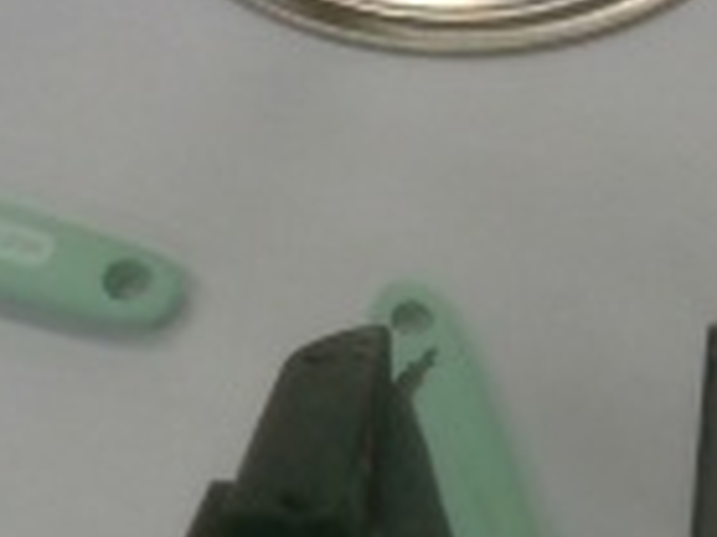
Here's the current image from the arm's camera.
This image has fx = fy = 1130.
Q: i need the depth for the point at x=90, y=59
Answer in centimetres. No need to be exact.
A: 24 centimetres.
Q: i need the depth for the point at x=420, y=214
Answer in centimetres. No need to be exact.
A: 21 centimetres.
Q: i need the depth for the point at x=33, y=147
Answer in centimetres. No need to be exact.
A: 22 centimetres.
